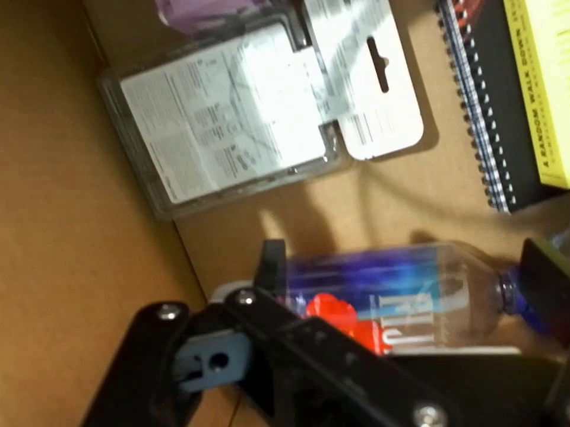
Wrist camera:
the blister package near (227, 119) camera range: 27 cm
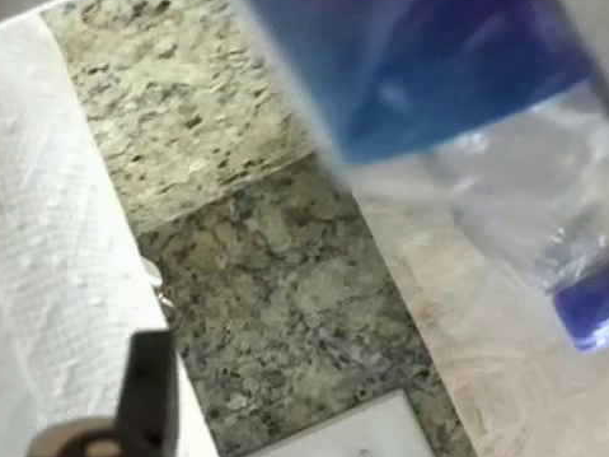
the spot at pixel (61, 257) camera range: 27 cm
